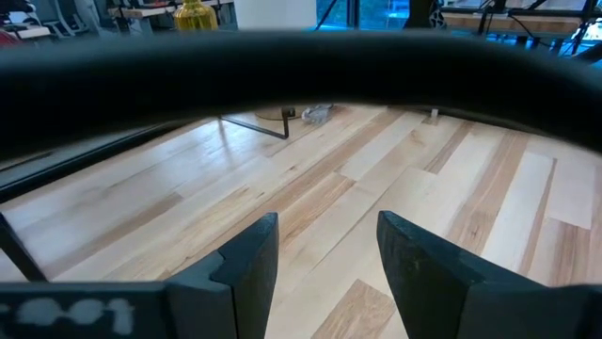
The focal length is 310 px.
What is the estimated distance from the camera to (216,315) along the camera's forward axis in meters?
0.051

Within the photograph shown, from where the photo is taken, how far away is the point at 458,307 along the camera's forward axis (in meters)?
0.060

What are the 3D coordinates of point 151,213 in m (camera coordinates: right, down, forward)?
(-0.206, 0.056, 0.414)

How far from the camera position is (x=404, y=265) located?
0.083 m

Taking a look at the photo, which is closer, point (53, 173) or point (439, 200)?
point (439, 200)

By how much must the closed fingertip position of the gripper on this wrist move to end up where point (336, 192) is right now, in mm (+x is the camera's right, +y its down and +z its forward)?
(37, 9, 319)

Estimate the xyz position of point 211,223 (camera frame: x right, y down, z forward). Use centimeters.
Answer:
(-11.8, 6.6, 39.1)

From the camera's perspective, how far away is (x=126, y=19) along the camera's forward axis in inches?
124.97

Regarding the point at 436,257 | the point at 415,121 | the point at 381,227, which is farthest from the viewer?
the point at 415,121

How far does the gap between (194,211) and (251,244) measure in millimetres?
363

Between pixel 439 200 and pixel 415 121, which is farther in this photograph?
pixel 415 121

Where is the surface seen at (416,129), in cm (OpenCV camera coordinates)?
(21.4, -8.1, 57.4)

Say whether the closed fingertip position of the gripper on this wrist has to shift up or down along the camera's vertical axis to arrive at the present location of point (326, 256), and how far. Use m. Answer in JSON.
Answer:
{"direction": "down", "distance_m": 0.073}

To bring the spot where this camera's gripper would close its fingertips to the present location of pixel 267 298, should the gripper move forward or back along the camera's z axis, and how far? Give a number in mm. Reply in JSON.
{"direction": "back", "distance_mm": 21}

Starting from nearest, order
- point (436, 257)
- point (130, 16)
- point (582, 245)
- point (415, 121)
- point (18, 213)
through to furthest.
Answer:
point (436, 257)
point (582, 245)
point (18, 213)
point (415, 121)
point (130, 16)

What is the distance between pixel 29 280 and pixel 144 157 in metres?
0.262

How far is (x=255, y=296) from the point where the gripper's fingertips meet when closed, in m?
0.043

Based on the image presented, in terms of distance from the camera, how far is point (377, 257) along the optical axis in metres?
0.329

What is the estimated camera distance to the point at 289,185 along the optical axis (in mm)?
448

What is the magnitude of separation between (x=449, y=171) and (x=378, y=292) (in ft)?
0.804

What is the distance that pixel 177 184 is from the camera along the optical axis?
0.469 metres

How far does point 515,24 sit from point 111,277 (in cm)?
191.8

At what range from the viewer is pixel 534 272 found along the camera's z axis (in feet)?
0.989

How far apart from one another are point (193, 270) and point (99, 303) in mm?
30

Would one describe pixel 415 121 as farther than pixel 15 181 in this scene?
Yes

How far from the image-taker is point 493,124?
56.8 cm

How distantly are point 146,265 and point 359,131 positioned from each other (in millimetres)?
414
